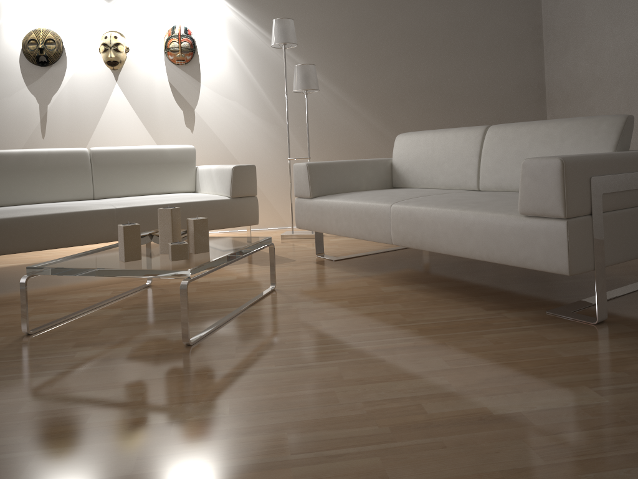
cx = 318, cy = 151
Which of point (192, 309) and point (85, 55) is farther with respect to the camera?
point (85, 55)

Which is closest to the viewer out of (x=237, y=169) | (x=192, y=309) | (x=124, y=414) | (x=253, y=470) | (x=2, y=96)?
(x=253, y=470)

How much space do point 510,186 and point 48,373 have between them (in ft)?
6.88

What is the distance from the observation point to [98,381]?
1.57 m

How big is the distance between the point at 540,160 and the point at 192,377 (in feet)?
4.29

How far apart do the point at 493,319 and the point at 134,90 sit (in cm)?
354

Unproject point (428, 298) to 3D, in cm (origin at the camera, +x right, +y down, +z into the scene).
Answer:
(46, 61, 229)

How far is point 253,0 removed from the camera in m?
4.69

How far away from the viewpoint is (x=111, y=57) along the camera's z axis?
4.39 meters

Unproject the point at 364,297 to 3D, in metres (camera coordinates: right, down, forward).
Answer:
(0.20, 0.62, 2.34)

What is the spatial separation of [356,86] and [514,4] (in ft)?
5.50

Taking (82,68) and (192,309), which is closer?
(192,309)

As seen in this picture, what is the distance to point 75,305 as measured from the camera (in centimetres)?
243

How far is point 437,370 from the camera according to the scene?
154 centimetres

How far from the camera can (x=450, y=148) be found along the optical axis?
10.0 feet

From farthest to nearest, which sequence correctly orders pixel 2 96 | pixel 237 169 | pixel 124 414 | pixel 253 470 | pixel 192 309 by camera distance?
pixel 2 96 → pixel 237 169 → pixel 192 309 → pixel 124 414 → pixel 253 470

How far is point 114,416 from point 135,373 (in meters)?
0.27

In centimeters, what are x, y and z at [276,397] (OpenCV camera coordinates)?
(-11, 63, 141)

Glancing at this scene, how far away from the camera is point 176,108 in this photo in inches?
181

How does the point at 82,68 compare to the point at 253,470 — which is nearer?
the point at 253,470

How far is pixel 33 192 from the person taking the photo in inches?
132

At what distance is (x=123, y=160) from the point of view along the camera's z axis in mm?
3695

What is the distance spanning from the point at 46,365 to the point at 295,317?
861 millimetres
